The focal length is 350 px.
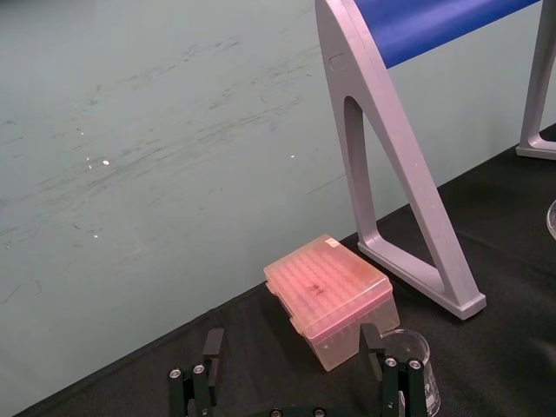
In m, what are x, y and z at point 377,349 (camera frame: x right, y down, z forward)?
(0.045, 0.066, 0.159)

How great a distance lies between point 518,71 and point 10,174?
106.7 cm

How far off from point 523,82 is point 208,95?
0.739 meters

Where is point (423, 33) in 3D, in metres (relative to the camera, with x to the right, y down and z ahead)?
(0.111, -0.136, 0.266)

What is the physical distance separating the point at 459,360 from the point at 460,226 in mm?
168

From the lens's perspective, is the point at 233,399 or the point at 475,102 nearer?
the point at 233,399

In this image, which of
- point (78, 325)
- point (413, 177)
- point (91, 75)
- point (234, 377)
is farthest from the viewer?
point (78, 325)

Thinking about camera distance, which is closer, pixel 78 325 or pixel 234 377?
pixel 234 377

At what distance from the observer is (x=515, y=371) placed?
217 mm

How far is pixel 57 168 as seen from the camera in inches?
23.28

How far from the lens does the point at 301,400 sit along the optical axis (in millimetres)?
266

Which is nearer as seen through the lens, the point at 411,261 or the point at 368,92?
the point at 368,92

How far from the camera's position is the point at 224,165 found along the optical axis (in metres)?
0.673

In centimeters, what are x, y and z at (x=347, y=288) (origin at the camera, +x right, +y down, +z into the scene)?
(5.4, 6.4, 27.7)

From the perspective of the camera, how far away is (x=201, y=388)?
145 millimetres

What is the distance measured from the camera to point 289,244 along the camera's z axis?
2.501ft

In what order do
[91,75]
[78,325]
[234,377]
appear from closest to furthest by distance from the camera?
[234,377], [91,75], [78,325]

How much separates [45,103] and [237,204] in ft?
1.213

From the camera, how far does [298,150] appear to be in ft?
2.326

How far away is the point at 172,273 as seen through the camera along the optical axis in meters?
0.707

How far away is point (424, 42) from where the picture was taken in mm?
267

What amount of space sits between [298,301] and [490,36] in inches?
30.72

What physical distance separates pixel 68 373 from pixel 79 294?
0.185 metres
